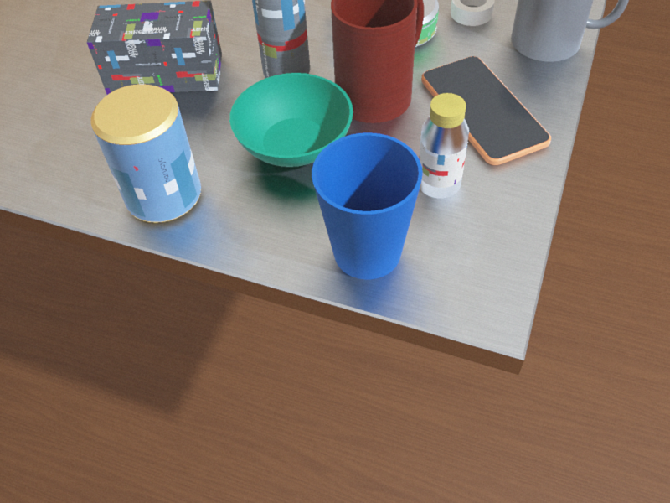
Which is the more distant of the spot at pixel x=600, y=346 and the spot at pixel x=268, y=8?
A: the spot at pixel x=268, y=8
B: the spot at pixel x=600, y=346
B
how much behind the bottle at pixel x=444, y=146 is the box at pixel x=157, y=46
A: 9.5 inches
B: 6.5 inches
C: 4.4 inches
C
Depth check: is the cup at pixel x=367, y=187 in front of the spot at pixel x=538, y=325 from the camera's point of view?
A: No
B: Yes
B
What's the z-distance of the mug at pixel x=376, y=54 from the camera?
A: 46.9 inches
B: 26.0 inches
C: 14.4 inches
B
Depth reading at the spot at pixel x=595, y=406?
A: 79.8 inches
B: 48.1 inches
B
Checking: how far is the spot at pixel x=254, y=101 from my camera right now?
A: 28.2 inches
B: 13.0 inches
A
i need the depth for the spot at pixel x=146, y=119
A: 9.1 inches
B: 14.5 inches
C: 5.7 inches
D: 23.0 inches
D
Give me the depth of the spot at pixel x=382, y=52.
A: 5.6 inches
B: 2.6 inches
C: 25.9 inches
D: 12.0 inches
C
